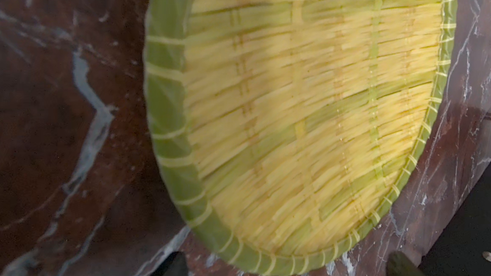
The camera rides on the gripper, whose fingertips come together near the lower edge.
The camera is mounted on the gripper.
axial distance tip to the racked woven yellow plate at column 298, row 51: 0.048m
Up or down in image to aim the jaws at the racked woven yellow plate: Up
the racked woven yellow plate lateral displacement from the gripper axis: 0.005m to the right
